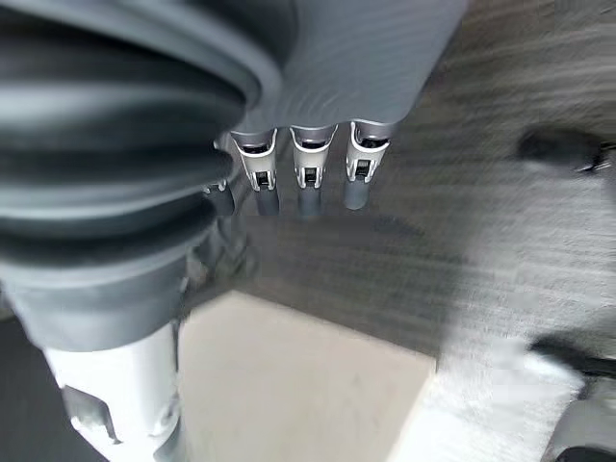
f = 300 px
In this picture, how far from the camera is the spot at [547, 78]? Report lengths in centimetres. 44.9 cm
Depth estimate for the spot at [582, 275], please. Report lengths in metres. 0.503 m
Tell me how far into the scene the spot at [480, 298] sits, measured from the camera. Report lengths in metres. 0.616 m
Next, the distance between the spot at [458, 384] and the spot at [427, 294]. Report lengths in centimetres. 22.7 cm
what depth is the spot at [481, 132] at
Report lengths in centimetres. 52.2 cm
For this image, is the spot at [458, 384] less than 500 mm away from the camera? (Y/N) N
